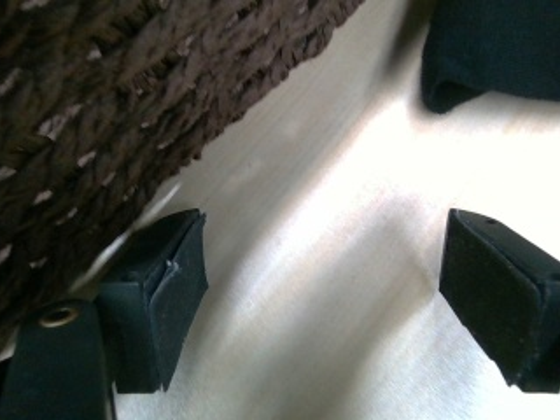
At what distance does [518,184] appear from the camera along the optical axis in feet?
0.39

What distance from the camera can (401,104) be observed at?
12.0 cm

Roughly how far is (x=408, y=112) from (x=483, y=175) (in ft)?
0.10

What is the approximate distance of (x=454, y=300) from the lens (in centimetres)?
8.9

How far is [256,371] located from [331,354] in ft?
0.07

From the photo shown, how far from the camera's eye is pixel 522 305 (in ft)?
0.22

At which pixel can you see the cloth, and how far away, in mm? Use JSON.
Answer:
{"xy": [548, 46], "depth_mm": 118}

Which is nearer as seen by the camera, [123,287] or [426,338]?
[123,287]

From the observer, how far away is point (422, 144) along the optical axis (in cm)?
11.8

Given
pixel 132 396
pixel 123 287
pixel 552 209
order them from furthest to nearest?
pixel 552 209 → pixel 132 396 → pixel 123 287

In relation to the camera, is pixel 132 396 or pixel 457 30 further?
pixel 457 30

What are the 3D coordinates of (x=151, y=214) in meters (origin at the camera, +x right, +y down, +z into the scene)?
(-0.036, 0.001, 0.108)

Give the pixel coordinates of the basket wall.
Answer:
[81,105]

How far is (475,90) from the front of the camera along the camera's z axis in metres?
0.12

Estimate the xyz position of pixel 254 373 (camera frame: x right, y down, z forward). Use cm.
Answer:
(-0.7, 4.5, 10.5)

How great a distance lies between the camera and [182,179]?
112 millimetres

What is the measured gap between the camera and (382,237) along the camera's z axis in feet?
0.37

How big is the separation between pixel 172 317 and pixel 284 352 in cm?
4.3
